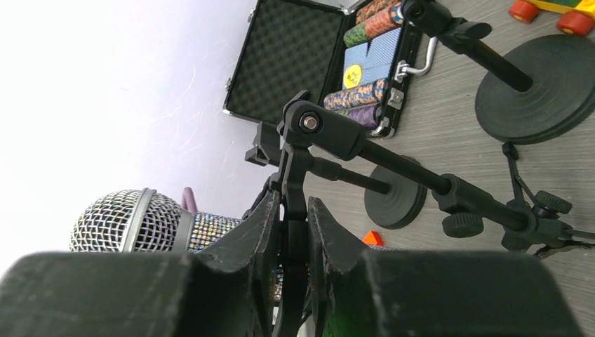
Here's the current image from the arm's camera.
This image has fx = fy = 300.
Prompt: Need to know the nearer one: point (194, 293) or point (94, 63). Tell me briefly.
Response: Point (194, 293) is nearer the lens.

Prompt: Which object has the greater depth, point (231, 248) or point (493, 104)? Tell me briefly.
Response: Point (493, 104) is the farther one.

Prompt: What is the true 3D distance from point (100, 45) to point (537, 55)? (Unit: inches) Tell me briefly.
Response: Straight line: 27.6 inches.

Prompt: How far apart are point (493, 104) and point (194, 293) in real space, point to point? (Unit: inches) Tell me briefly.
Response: About 14.8 inches apart.

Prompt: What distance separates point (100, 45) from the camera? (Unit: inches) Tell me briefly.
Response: The depth is 23.1 inches.

